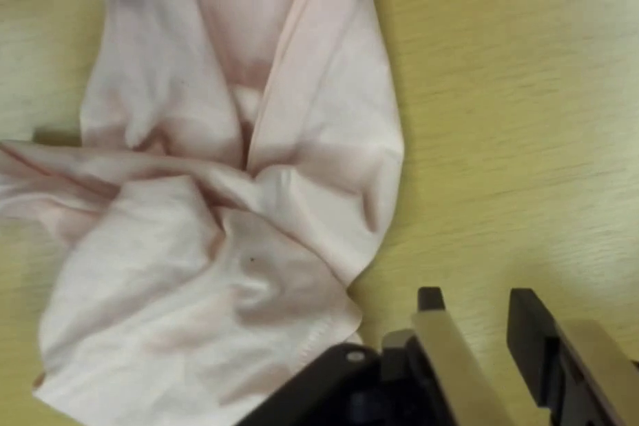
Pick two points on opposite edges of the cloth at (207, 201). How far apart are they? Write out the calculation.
Physical size: about 16.4 cm
Opposite edges: (83, 101), (358, 322)
Size in pixels = sqrt((358 - 83)^2 + (322 - 101)^2) = 353 px
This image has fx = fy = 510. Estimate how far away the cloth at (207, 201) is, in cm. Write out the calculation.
Distance = focal length * physical size / size in pixels = 510 * 16.4 / 353 = 23.7 cm
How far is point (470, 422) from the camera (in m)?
0.089
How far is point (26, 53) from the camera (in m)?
0.221
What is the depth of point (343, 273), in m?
0.256
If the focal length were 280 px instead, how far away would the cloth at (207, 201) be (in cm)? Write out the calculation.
Distance = focal length * physical size / size in pixels = 280 * 16.4 / 353 = 13.0 cm
